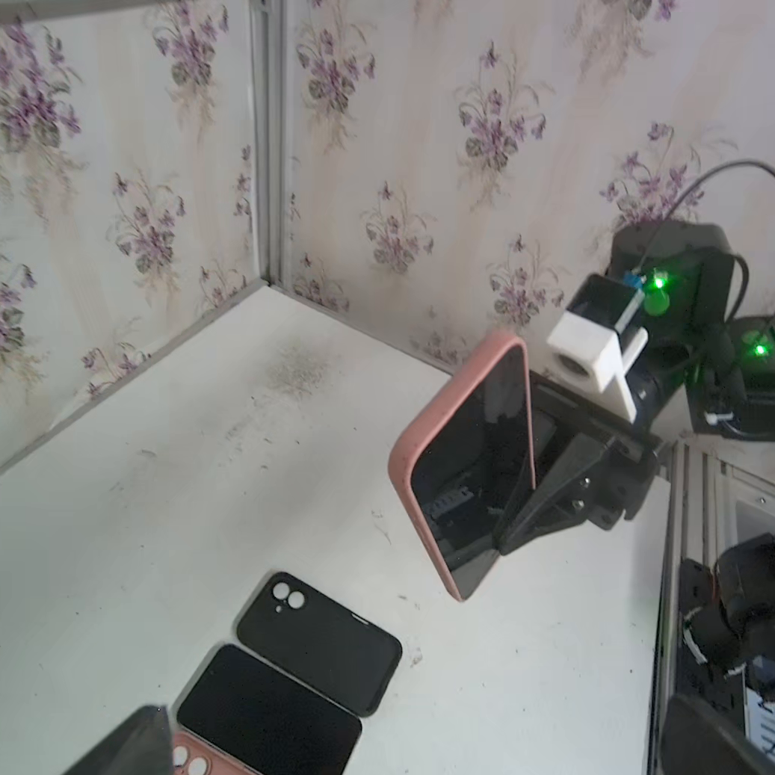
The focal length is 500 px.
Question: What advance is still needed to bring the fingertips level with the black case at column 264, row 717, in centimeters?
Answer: 22.9

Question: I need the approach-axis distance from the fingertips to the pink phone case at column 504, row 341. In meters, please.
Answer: 0.124

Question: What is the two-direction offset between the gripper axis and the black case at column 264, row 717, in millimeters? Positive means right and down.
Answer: -132, 305

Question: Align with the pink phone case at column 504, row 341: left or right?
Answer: right

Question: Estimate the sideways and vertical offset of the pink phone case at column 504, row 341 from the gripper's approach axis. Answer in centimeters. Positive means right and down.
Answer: 3.3, -3.4

